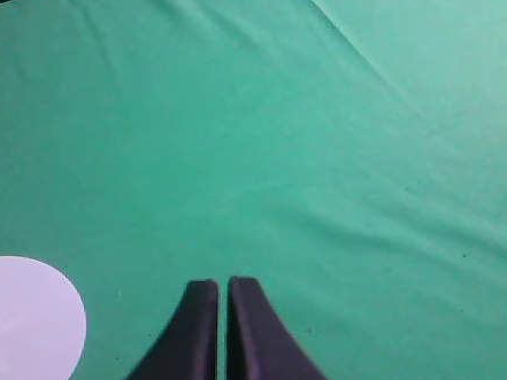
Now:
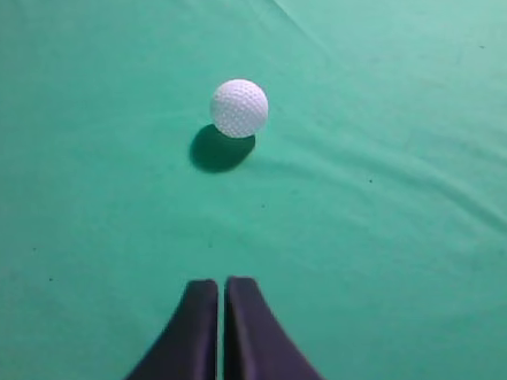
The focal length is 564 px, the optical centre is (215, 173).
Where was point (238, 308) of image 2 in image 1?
on the gripper
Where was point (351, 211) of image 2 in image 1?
[445, 291]
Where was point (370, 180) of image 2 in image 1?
[464, 255]
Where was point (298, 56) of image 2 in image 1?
[382, 113]
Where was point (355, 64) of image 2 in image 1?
[442, 119]
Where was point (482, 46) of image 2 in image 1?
out of view
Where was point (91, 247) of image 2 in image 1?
hidden
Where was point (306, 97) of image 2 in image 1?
[393, 160]
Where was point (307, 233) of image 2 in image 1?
[402, 316]
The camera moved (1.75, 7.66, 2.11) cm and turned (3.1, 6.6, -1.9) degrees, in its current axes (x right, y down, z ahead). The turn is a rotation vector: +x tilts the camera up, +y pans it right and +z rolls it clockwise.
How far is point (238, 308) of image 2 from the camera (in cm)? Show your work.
In image 1: it moves with the camera, so can't triangulate
Estimated depth ≈ 10.2 cm
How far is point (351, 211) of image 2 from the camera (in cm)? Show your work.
In image 1: (445, 291)
Lens distortion: small
Corrected for the turn = (445, 291) rotated by (-3.1, -6.6, 1.9) degrees = (370, 324)
Disparity in y = 324 - 211 = 113 px
Pixels from centre = 324 - 173 = 151 px
Depth = (focal length × move down - pixels from centre × move ahead) / disparity = (564 × 7.66 - 151 × 2.11) / 113 = (4320.24 - 318.61) / 113 = 4001.63 / 113 = 35.4 cm
